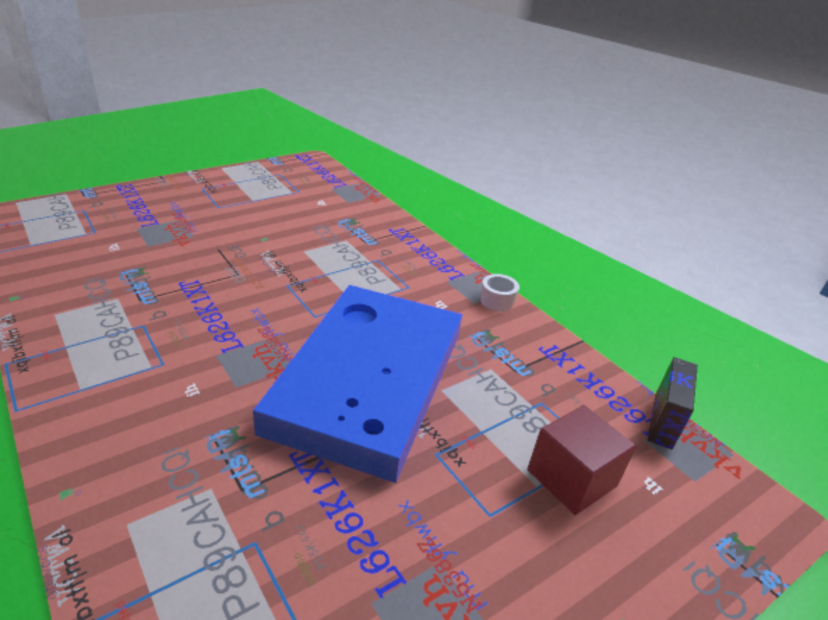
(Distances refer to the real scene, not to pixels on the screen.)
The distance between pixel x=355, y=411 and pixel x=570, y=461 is 13 cm.
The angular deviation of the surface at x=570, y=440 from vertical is 89°.
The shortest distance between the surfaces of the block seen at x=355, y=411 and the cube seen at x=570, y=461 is 7 cm.
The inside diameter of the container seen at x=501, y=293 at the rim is 2 cm.
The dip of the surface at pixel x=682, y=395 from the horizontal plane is 0°.
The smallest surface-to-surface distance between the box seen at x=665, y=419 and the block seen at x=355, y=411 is 14 cm.
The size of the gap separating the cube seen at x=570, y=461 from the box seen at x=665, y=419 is 5 cm.
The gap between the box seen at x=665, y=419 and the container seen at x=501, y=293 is 13 cm.
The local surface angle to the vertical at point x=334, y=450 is 0°.
